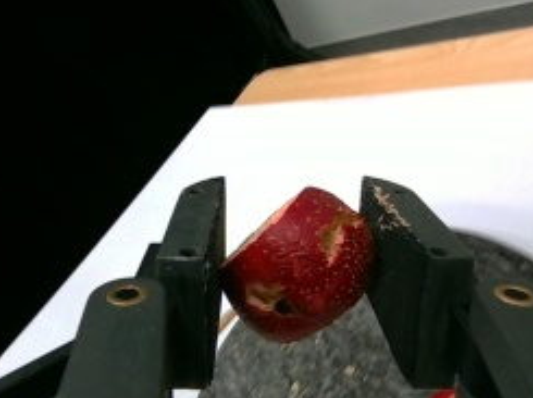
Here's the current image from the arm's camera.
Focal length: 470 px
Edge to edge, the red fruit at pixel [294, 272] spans 29 millimeters.
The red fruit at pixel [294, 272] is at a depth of 83 millimeters.
